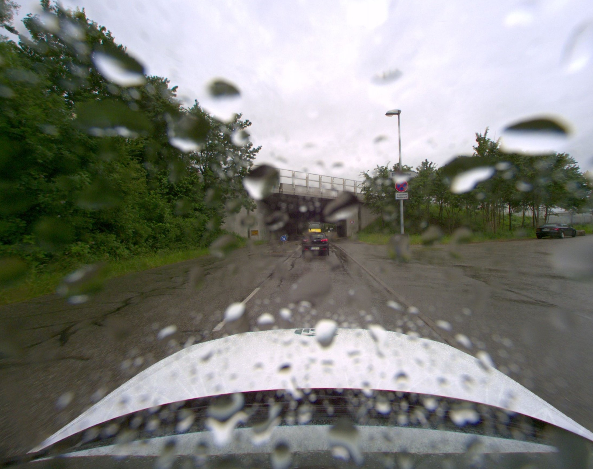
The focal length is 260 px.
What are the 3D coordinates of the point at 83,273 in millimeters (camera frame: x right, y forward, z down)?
(-6710, 8735, 1217)

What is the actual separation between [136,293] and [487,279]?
960 cm

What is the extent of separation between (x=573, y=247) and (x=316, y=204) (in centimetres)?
3818

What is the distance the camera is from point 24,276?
7120 millimetres

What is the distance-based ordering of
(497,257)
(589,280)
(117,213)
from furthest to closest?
(117,213)
(497,257)
(589,280)

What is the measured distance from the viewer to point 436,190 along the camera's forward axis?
30.0 m

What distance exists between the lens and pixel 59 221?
8.76m

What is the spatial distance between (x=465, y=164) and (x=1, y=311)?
29442 mm

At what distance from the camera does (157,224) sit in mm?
15375

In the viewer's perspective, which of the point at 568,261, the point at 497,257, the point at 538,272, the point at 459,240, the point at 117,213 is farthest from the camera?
the point at 459,240

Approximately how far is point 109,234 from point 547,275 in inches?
667

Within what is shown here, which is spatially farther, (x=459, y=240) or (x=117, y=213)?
(x=459, y=240)

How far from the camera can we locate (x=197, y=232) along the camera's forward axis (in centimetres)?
1987

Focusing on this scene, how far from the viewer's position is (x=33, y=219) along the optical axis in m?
8.78

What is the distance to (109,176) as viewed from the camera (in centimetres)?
1052

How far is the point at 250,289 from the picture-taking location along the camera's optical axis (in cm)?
715

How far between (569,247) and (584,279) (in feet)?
32.8

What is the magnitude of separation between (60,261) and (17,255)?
3.77 feet

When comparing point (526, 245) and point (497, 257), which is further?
point (526, 245)

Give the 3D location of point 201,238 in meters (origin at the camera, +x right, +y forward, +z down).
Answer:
(-7.33, 20.91, 0.32)

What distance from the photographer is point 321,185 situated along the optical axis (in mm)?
42923

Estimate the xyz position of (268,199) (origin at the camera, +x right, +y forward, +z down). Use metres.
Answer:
(-4.45, 43.65, -5.79)

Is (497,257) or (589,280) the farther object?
(497,257)
